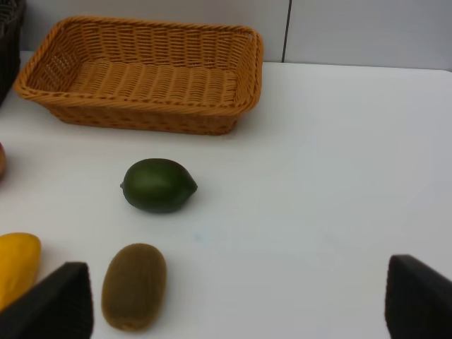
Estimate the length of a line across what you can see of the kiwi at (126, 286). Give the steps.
True span ~ 5.3 cm
Endpoints: (103, 283), (164, 291)
Span in the image = sqrt((164 - 103)**2 + (291 - 283)**2) = 62 px
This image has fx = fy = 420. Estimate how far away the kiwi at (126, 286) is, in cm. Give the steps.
Distance from the camera = focal length * true span / span in the image = 420 * 5.3 / 62 = 35.9 cm
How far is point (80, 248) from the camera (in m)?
0.44
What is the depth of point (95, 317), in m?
0.39
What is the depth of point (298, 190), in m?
0.50
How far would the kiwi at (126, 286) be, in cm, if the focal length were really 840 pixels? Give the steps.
Distance from the camera = focal length * true span / span in the image = 840 * 5.3 / 62 = 71.8 cm
